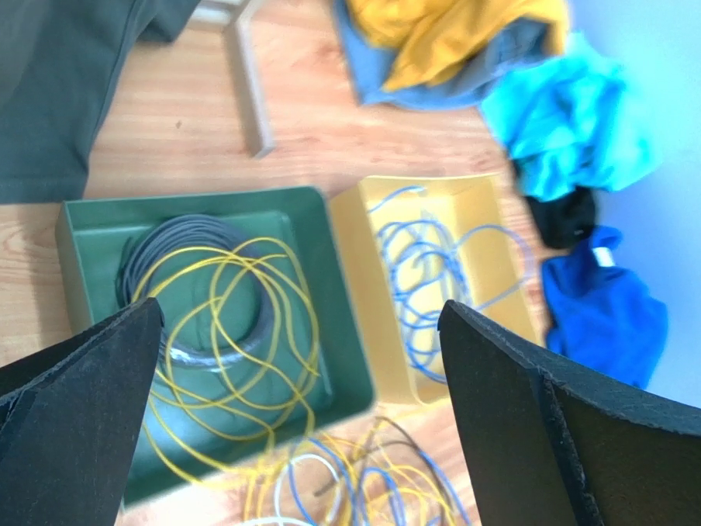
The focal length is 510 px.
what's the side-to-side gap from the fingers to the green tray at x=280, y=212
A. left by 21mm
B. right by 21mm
A.
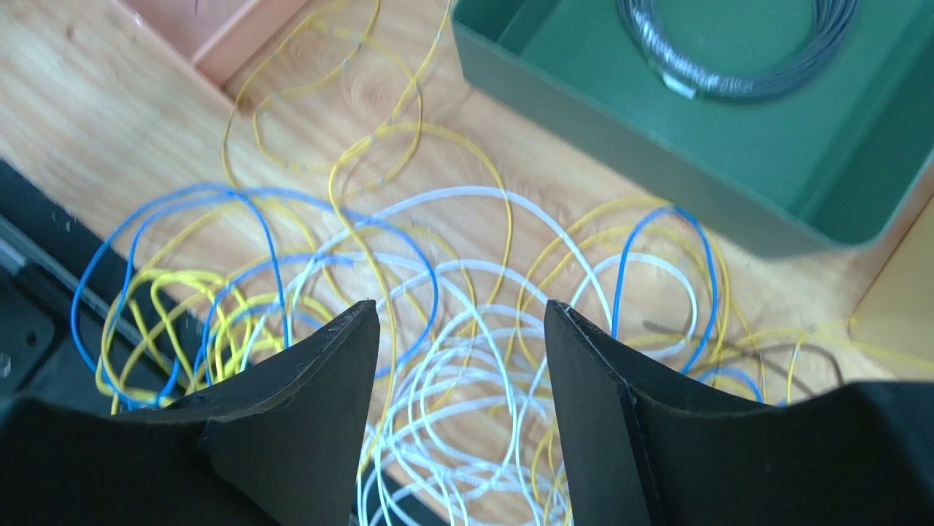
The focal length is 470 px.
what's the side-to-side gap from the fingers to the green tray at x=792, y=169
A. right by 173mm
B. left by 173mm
A.
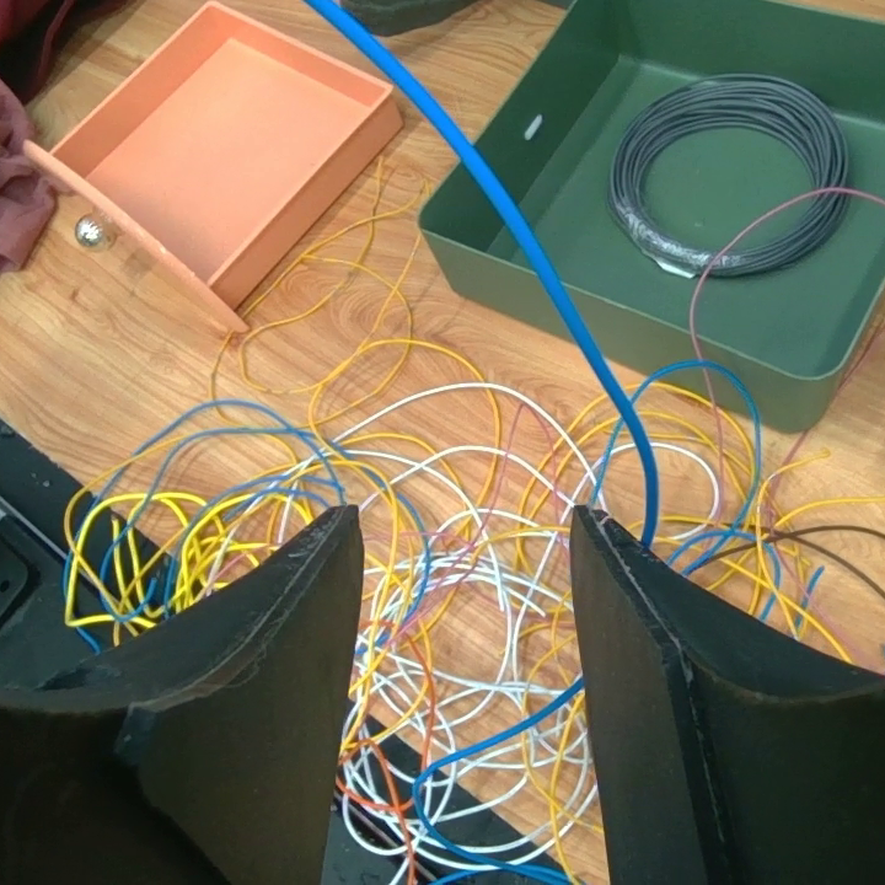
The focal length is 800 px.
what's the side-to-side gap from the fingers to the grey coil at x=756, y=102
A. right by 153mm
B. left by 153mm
A.
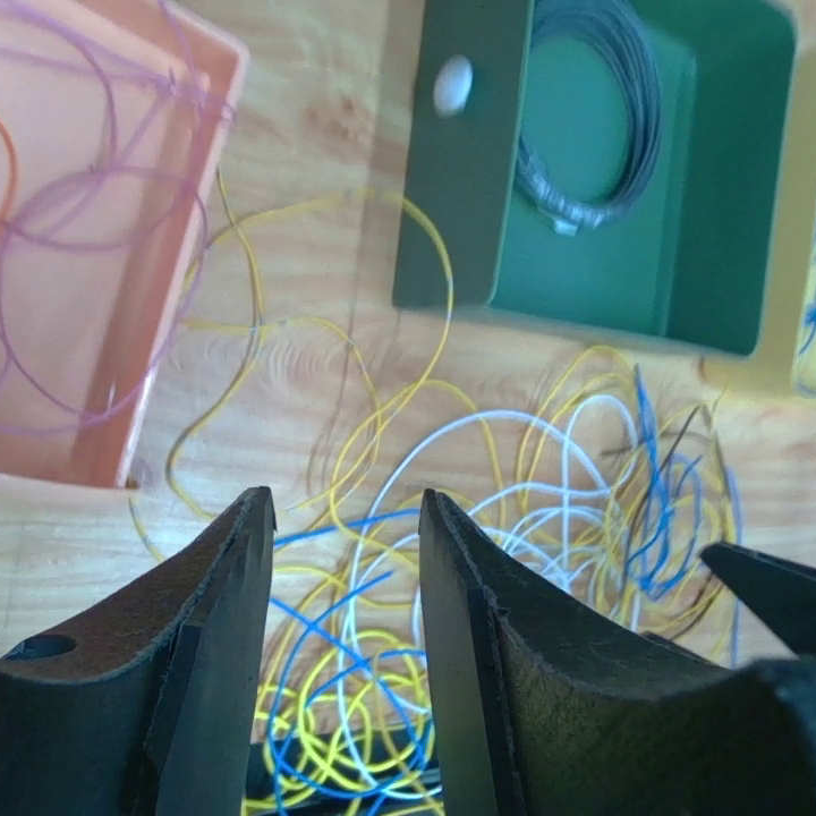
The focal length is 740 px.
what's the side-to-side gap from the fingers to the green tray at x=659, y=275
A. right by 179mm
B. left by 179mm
A.
